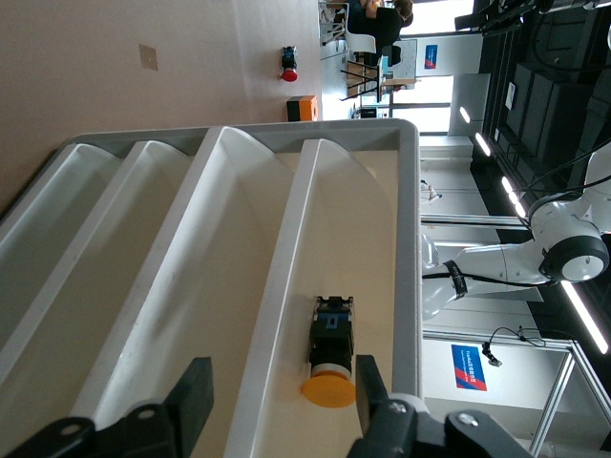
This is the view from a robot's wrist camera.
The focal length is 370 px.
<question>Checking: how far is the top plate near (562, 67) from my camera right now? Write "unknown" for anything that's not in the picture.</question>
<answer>unknown</answer>
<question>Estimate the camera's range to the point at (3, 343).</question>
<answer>~0.236 m</answer>
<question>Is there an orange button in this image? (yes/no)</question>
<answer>Yes</answer>
